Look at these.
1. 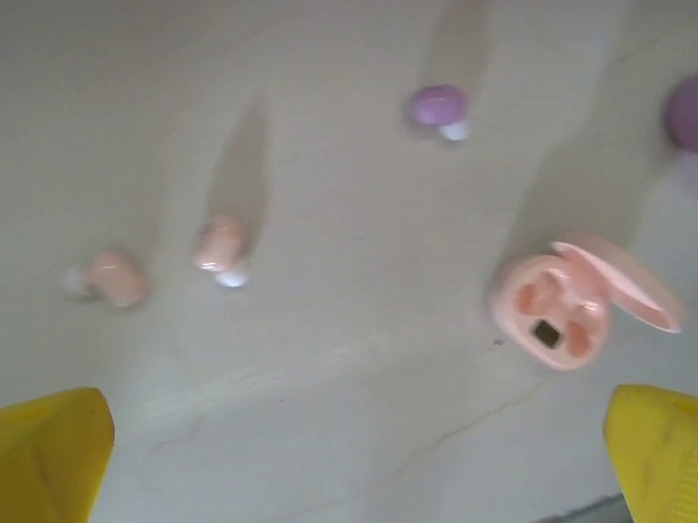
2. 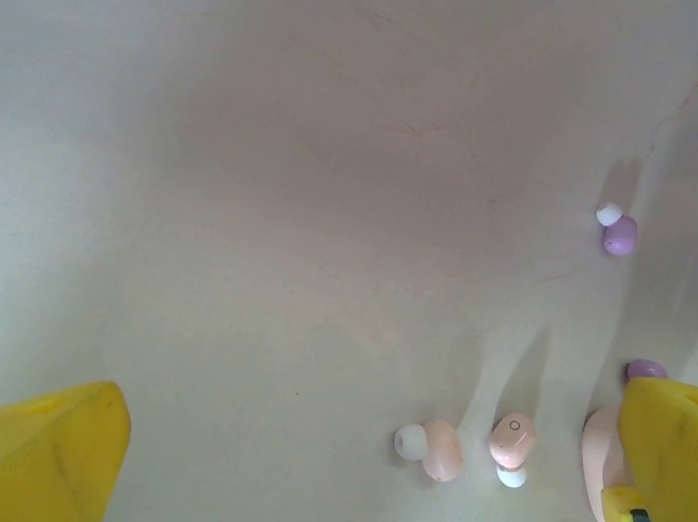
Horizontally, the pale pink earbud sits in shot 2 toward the right.
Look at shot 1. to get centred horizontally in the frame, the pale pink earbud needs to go right.
